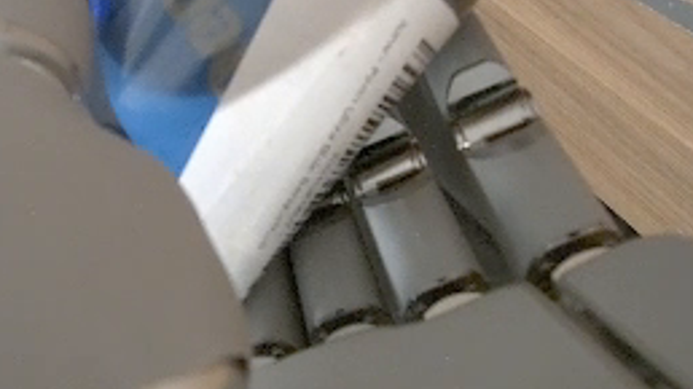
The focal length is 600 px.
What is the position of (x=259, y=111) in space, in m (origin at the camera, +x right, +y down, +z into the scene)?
(-0.014, -0.012, 0.090)

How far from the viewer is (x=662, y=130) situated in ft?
1.212

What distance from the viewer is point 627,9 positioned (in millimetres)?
316

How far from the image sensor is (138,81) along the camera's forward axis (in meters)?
0.088

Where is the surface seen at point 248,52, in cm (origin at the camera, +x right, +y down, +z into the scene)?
(-1.5, -2.0, 8.8)

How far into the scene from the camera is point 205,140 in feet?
0.295

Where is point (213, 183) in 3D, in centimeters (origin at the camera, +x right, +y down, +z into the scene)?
(-2.1, -0.2, 9.2)

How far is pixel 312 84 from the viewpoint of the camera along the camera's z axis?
9.0 cm

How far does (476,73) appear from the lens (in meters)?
0.111

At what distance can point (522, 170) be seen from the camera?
10.1 centimetres

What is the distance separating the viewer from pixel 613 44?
34.6 cm

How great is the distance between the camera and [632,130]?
39.7cm
